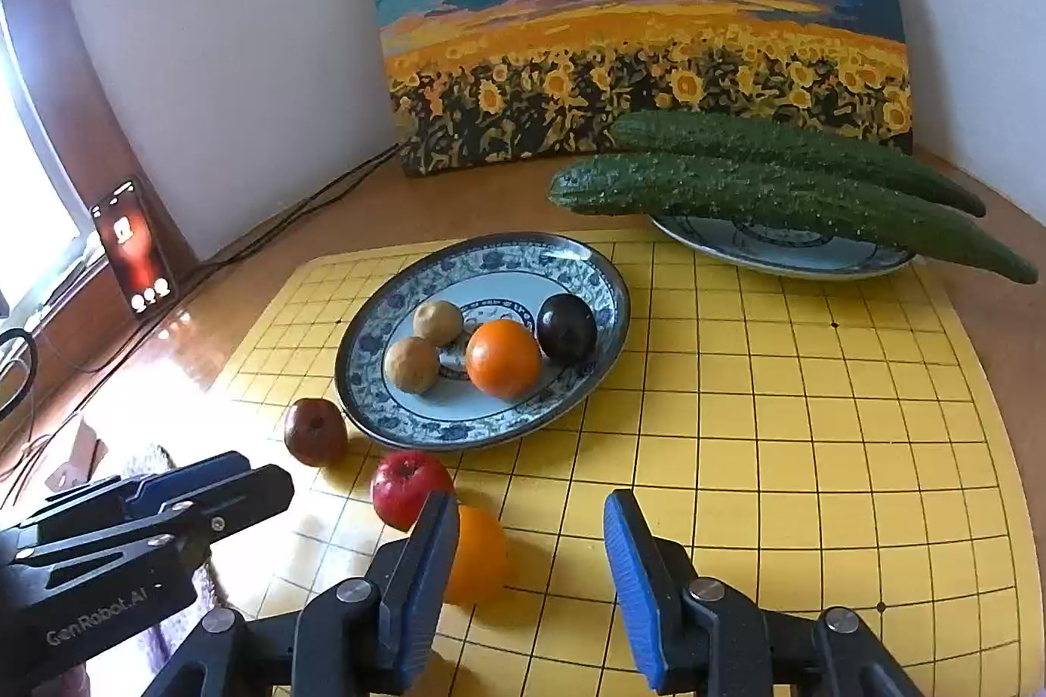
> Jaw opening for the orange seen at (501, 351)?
3.1 centimeters.
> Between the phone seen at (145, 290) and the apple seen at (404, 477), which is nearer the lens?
The apple.
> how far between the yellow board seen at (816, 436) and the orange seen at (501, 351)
13.0 centimeters.
